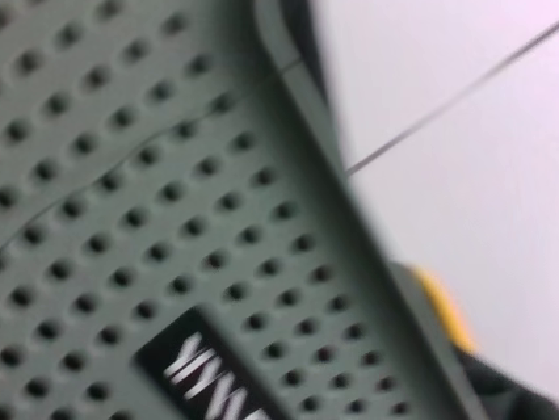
| distance camera to point (x=520, y=141) | 534 mm |
| 3D dist point (x=461, y=72) to point (x=142, y=3) | 379 mm |
| distance from camera to point (x=142, y=3) | 172 mm |
| point (x=16, y=109) distance to camera | 170 mm |
| point (x=520, y=141)–point (x=58, y=242) distance | 414 mm |
